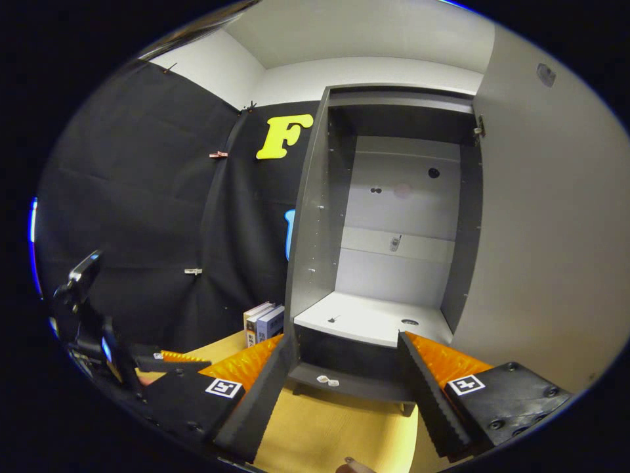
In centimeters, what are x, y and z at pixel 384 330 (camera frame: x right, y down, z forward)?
(13.5, 21.8, 37.1)

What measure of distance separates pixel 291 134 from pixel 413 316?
0.979 meters

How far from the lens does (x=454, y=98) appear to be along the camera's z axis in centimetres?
29.0

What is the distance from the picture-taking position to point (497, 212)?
0.702 ft

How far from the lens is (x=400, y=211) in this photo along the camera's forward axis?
0.560 m

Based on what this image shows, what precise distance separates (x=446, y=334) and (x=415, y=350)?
34.7 cm

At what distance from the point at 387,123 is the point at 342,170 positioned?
0.659ft

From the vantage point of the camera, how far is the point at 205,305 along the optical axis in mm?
976

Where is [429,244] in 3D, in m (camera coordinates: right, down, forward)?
(0.316, 0.023, 0.521)

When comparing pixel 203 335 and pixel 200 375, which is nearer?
pixel 200 375

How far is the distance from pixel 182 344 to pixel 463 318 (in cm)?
123.4

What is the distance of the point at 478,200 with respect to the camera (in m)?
0.337

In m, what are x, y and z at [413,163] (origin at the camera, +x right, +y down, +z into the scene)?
(0.288, -0.252, 0.549)

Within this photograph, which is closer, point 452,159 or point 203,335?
point 452,159

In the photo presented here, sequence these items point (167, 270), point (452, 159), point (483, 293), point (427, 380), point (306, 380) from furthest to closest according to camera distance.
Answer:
1. point (167, 270)
2. point (452, 159)
3. point (306, 380)
4. point (483, 293)
5. point (427, 380)

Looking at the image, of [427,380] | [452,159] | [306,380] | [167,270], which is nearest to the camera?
[427,380]

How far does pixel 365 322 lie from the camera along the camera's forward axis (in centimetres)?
41.4

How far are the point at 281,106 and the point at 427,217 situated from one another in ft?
3.318

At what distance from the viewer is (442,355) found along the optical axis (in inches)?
3.46

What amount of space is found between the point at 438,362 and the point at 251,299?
0.953 m

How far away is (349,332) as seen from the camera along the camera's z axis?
0.365m

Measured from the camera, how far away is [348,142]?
22.02 inches
